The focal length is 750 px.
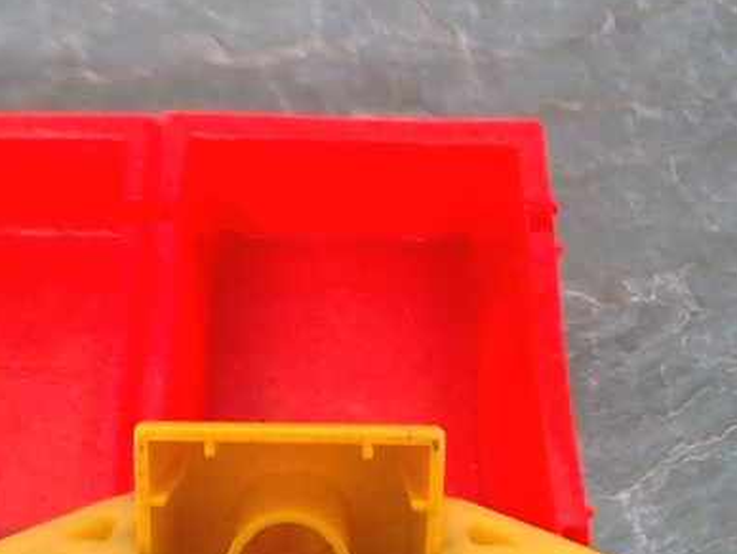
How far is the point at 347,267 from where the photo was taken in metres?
0.296

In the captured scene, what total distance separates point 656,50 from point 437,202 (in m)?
0.153

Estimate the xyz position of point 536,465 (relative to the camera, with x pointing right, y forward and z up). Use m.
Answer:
(0.046, 0.212, -0.052)

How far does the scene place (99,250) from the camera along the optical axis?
0.290m

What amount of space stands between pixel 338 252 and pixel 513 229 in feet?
0.272

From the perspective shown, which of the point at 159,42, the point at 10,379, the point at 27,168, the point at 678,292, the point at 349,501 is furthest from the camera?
the point at 159,42

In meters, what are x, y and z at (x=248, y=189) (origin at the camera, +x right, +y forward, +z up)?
(-0.041, 0.253, 0.030)

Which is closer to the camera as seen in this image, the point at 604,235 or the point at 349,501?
the point at 349,501

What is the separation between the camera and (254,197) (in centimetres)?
26.0

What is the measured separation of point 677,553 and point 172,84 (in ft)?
0.890

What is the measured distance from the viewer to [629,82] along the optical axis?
1.101 ft

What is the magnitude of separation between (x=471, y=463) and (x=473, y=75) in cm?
16.7

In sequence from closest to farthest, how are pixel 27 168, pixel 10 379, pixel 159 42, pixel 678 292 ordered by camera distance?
pixel 27 168 → pixel 10 379 → pixel 678 292 → pixel 159 42

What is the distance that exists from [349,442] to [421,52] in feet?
0.935

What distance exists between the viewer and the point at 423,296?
29.4 cm

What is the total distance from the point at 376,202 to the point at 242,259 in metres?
0.063

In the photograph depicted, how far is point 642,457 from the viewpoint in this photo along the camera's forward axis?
0.931ft

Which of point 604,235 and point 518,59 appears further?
point 518,59

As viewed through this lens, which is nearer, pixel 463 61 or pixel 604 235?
pixel 604 235

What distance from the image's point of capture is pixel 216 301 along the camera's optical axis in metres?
0.286

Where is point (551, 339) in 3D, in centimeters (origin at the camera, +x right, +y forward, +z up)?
(5.1, 21.5, -1.8)

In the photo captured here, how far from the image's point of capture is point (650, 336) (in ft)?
0.981

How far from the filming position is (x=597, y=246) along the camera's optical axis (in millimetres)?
309
